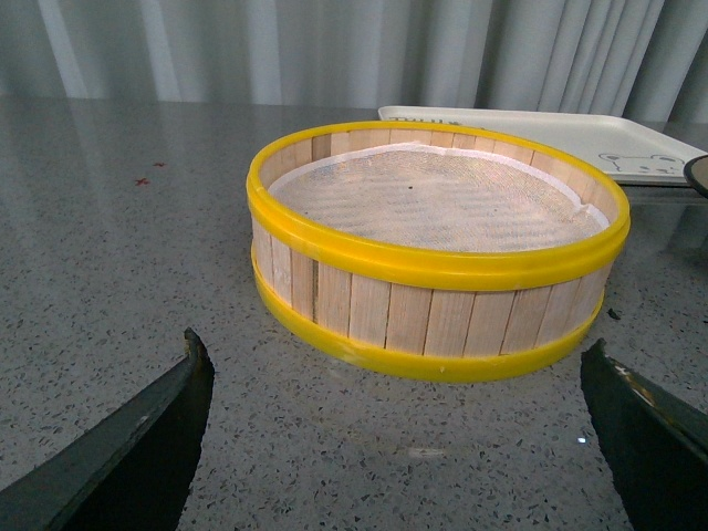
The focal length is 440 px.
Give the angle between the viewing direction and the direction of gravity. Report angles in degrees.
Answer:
59 degrees.
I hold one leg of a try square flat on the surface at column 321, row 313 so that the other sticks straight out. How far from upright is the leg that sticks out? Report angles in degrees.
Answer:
90 degrees.
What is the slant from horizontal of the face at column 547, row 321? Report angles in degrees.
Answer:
89 degrees.
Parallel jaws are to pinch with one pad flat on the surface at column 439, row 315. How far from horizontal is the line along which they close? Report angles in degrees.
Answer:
0 degrees.
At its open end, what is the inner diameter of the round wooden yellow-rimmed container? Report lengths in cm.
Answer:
21.1cm.
